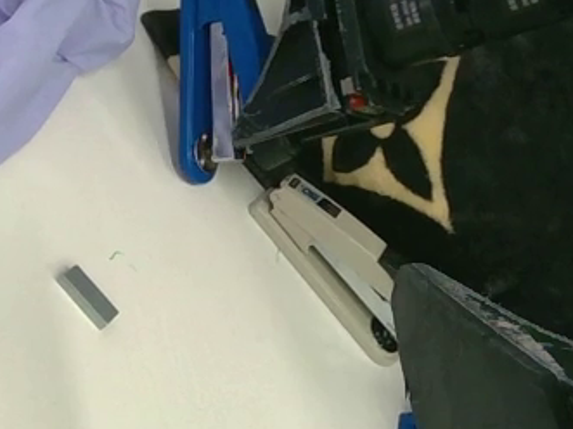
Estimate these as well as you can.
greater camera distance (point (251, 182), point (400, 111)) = point (251, 182)
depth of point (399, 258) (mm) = 524
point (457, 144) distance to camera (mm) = 511
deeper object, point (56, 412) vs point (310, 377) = point (310, 377)
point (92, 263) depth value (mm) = 419
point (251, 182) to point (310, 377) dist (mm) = 145
